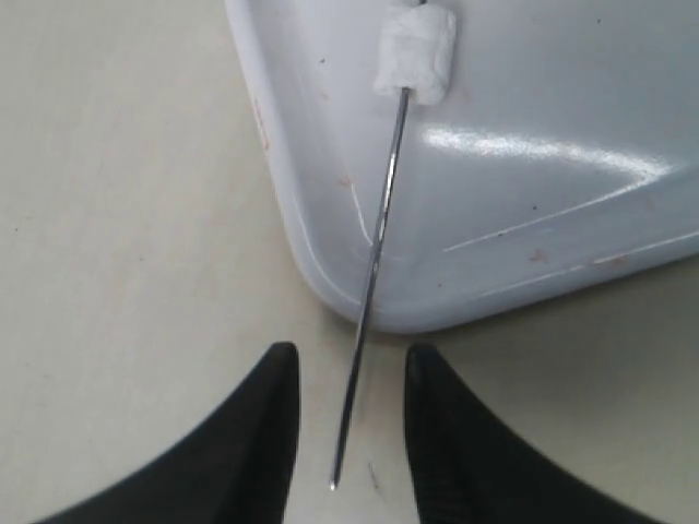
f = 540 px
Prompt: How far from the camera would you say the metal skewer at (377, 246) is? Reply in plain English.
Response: In camera coordinates, the metal skewer at (377, 246) has a depth of 148 mm.

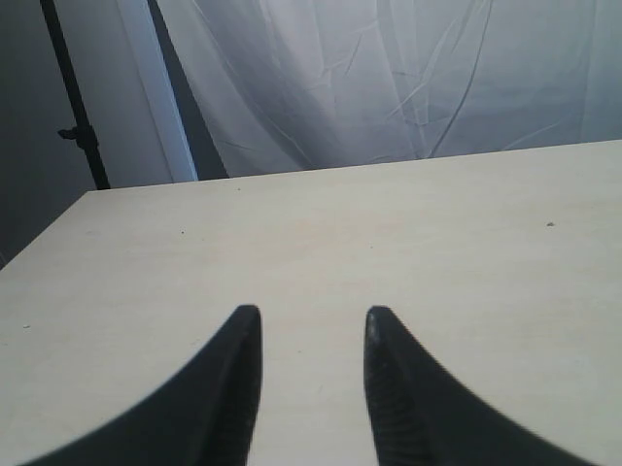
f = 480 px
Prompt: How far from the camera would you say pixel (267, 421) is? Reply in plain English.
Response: In camera coordinates, pixel (267, 421) has a depth of 325 mm.

